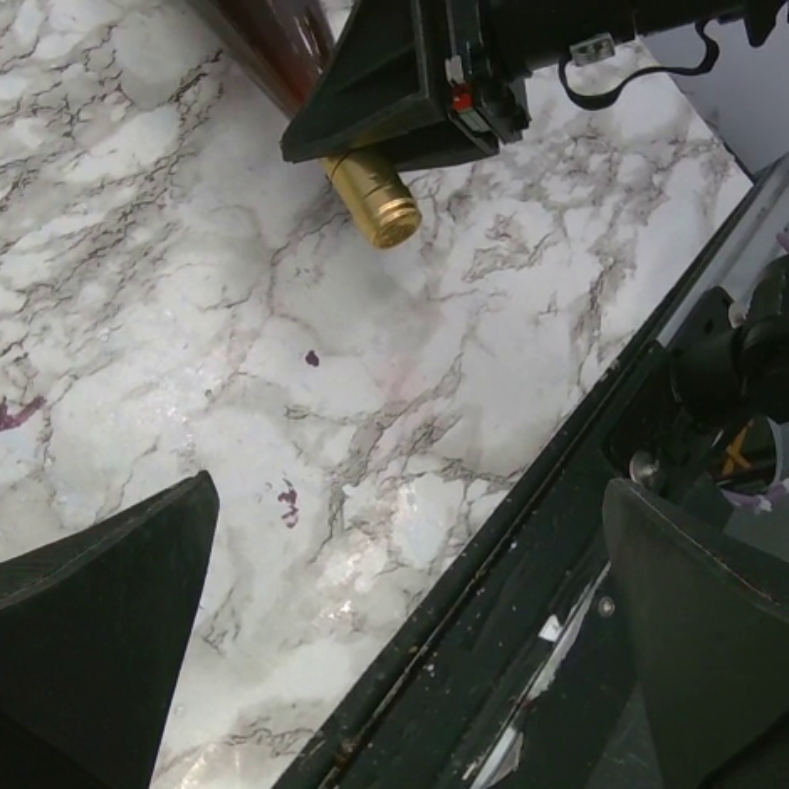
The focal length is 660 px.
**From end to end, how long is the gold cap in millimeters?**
About 45 millimetres

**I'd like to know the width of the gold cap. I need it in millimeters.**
About 26 millimetres

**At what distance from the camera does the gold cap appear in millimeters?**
About 291 millimetres

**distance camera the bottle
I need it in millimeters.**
About 304 millimetres

